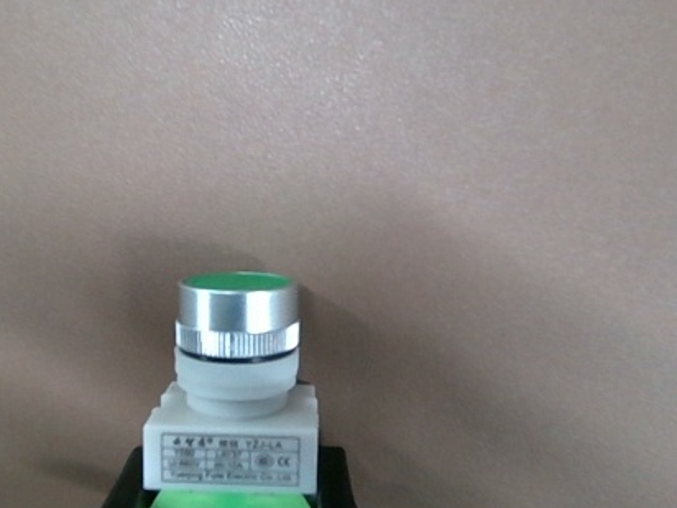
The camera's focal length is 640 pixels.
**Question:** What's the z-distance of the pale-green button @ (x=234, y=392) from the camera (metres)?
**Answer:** 0.133 metres.

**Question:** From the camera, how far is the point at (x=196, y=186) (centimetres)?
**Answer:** 14.9 centimetres.

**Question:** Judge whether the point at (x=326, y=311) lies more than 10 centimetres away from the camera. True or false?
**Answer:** True.

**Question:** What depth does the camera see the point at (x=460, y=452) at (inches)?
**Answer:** 6.3 inches.

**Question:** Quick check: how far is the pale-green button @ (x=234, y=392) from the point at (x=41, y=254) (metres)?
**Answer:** 0.061 metres.

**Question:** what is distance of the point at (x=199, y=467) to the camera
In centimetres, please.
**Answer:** 13.2 centimetres.

